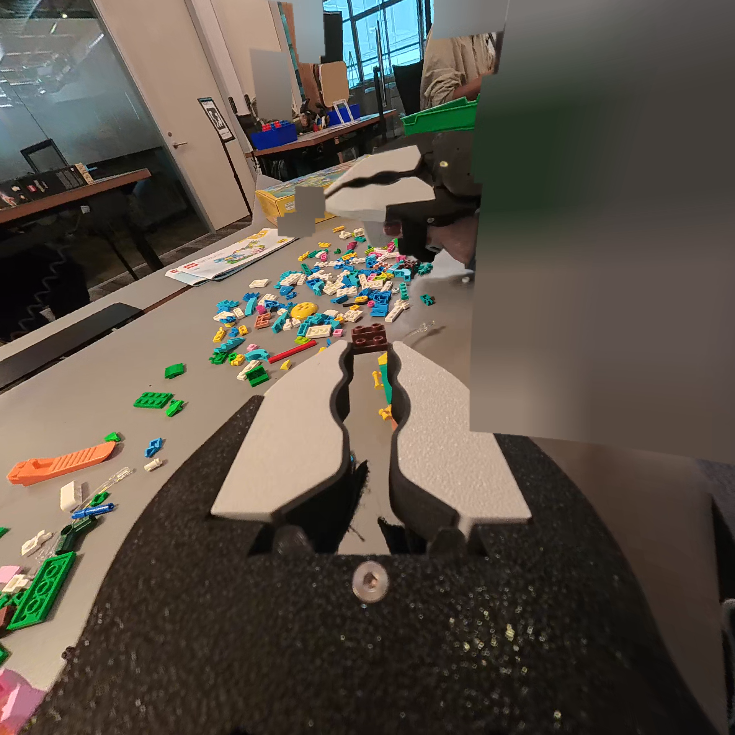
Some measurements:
Depth estimate for the grey table near <99, 374>, please.
Answer: around 33.8 centimetres
is the yellow box near <274, 201> behind the surface at <75, 208> depth-wise
Answer: no
Compute the depth of the brown brick near <369, 337> in camera coordinates.
Answer: around 14.1 centimetres
i need the depth for the green bin near <437, 117>
Answer: around 49.3 centimetres
What's the camera's distance to the surface at <308, 338>?
Answer: around 30.5 centimetres
How far is the surface at <73, 275> from me, looking through this camera?
Answer: around 132.7 centimetres
Pick the farther one: the instruction booklet near <231, 254> or the orange brick separator near <59, 463>.
Answer: the instruction booklet
